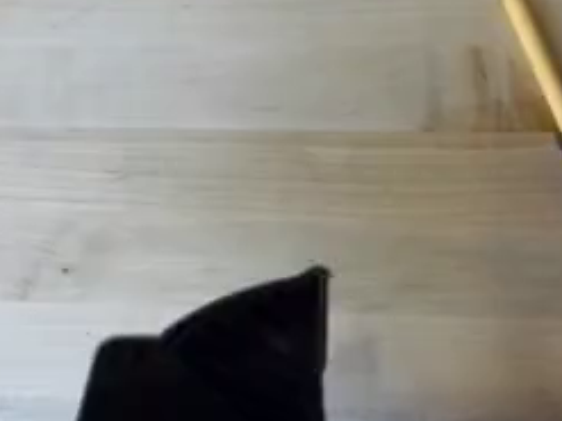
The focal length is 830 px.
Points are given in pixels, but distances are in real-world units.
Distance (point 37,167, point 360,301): 184 mm
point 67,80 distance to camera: 454 mm
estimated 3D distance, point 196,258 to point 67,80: 123 mm
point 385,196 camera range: 409 mm
